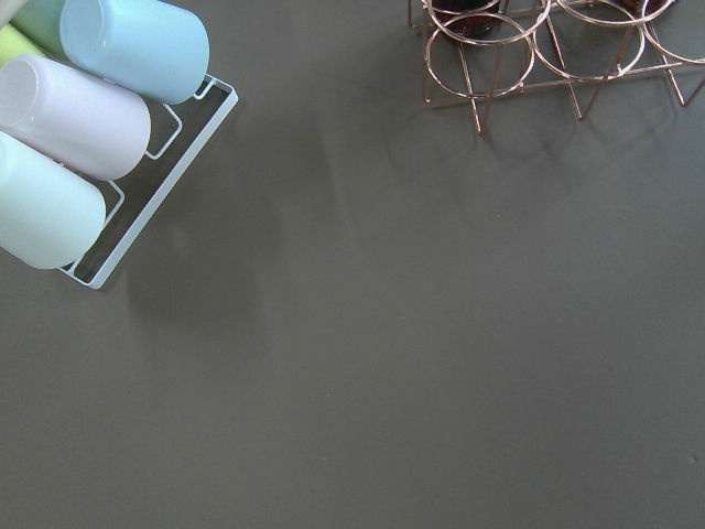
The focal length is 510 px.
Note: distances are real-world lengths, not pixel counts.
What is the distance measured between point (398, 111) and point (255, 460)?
12.83 inches

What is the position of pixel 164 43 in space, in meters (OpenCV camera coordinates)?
(-0.137, -0.162, 0.371)

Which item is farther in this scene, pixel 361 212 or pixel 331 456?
pixel 361 212

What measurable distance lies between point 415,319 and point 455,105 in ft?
0.670

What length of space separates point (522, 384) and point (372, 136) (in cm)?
25.0

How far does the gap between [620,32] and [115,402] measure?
0.558 m

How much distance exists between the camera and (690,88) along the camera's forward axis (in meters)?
0.453

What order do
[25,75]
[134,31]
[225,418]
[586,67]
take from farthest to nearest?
[586,67] → [225,418] → [134,31] → [25,75]

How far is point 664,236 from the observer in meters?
0.414

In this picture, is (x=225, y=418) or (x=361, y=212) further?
(x=361, y=212)

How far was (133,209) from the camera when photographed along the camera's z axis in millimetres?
469

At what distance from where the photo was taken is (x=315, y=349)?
41.6 cm

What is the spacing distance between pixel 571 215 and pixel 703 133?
0.139 meters

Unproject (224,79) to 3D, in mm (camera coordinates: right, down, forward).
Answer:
(-128, -186, 508)

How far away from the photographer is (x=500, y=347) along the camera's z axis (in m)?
0.401

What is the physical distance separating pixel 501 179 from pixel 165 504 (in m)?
0.379

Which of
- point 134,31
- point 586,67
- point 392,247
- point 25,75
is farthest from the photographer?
point 586,67

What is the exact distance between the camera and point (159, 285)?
1.467 ft

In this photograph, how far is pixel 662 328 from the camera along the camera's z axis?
1.288 ft

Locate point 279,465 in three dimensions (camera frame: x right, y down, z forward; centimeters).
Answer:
(-5.6, 15.1, 39.2)

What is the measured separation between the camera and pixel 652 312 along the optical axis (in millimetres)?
397

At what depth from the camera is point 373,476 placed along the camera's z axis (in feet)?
1.254

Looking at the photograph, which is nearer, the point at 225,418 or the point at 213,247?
the point at 225,418
